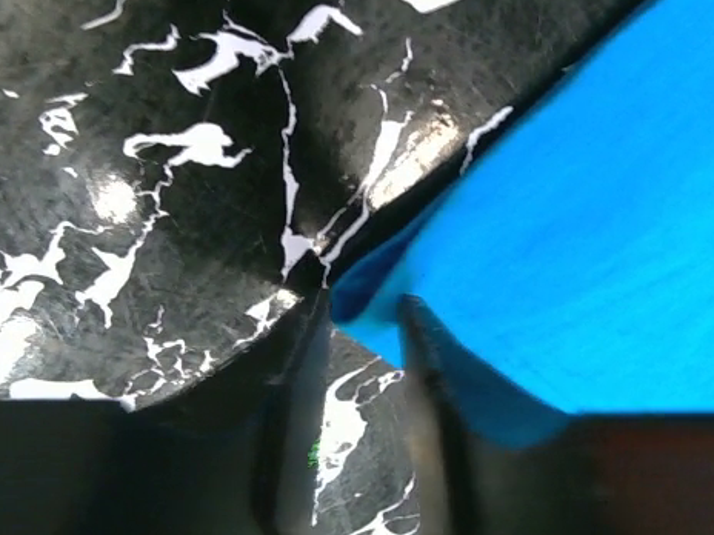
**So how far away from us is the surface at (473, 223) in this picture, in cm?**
Close to 15.1 cm.

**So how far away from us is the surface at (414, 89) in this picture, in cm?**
Close to 12.7 cm.

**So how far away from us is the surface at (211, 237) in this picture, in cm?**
Close to 13.6 cm.

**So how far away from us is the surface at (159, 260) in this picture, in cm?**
Close to 13.6 cm.

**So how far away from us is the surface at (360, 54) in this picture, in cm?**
Close to 11.9 cm.

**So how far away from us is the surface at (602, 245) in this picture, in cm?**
Close to 17.0 cm.

